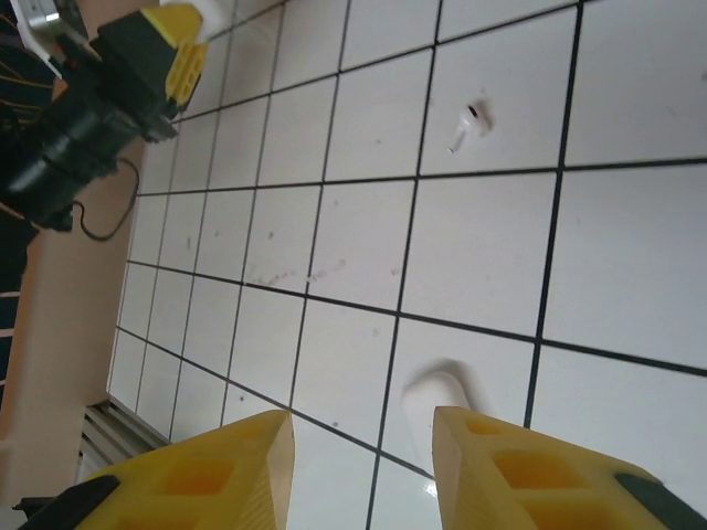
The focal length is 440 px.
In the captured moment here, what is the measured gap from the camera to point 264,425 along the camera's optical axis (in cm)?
8.0

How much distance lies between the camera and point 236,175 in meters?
0.480

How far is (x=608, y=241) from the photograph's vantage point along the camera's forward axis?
0.231 m

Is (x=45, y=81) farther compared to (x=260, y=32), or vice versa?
(x=45, y=81)

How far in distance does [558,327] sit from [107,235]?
685mm

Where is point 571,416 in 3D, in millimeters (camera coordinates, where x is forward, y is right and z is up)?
(233, 117, -79)

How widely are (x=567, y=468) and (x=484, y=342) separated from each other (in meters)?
0.211

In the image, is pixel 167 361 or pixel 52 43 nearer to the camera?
pixel 52 43

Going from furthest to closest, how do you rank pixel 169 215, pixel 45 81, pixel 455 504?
pixel 45 81, pixel 169 215, pixel 455 504

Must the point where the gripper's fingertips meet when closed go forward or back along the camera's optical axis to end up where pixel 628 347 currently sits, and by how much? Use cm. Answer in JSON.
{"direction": "forward", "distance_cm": 12.6}

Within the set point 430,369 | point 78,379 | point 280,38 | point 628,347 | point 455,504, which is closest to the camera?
point 455,504

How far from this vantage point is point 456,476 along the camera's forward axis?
72 millimetres

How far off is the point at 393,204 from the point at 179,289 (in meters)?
0.329

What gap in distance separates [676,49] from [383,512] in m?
0.328

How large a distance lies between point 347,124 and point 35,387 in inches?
24.26

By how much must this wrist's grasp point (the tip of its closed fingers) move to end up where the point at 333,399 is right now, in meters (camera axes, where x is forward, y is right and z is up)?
(0.254, -0.018, -0.069)

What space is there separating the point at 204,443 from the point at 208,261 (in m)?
0.449

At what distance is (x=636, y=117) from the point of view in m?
0.228

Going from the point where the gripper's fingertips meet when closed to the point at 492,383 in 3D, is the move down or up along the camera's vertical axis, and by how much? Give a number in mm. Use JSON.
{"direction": "down", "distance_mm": 35}

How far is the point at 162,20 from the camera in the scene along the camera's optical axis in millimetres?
309

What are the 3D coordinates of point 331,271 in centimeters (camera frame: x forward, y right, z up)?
(36.5, -1.8, -0.1)

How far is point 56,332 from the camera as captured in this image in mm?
656

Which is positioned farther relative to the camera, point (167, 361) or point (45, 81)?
point (45, 81)

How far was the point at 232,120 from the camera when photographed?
49.8 centimetres

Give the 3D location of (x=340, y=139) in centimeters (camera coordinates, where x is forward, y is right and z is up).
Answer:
(37.6, -1.1, 11.2)

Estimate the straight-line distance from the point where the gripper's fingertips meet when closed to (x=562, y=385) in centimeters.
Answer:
18.5

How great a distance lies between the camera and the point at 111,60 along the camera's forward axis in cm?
31.4
